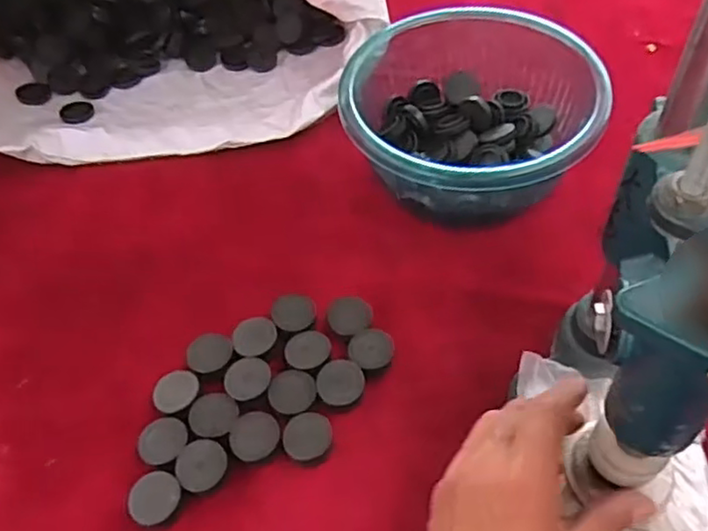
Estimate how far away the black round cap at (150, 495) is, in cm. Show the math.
Opposite edges: (154, 470), (154, 526)
True size ≈ 3.5 cm
Size in the image = 526 − 470 = 56 px
Focal length ≈ 660 px
Distance from the camera = focal length × true size ÷ size in the image = 660 × 3.5 ÷ 56 = 41.2 cm
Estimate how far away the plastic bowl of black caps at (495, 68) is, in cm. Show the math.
Opposite edges: (337, 108), (612, 108)
True size ≈ 23.6 cm
Size in the image = 612 − 337 = 275 px
Distance from the camera = focal length × true size ÷ size in the image = 660 × 23.6 ÷ 275 = 56.6 cm
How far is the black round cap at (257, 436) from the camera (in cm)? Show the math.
Opposite edges: (228, 436), (280, 436)
True size ≈ 3.5 cm
Size in the image = 280 − 228 = 52 px
Distance from the camera = focal length × true size ÷ size in the image = 660 × 3.5 ÷ 52 = 44.4 cm
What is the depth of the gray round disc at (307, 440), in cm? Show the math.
Opposite edges: (281, 438), (333, 438)
True size ≈ 3.4 cm
Size in the image = 333 − 281 = 52 px
Distance from the camera = focal length × true size ÷ size in the image = 660 × 3.4 ÷ 52 = 43.2 cm
